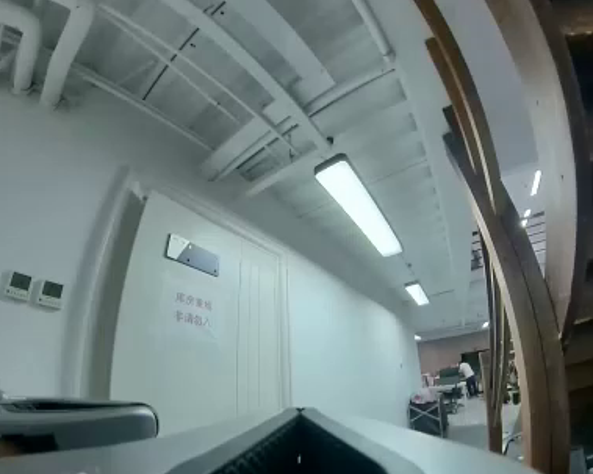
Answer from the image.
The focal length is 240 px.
Q1. How far is it from the point at 127,135 over to the door at 202,354 (centimeters)? If something is missing from the image, reply "n/a".
A1. 109.7 cm

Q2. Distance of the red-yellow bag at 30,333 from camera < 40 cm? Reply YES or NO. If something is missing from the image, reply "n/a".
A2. n/a

Q3. Which is further off, the point at 150,294 or the point at 496,412?
A3. the point at 496,412

Q4. Estimate depth: the point at 174,133. I need it in centimeters.
A4. 126.8 cm

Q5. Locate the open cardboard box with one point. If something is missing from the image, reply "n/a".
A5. n/a

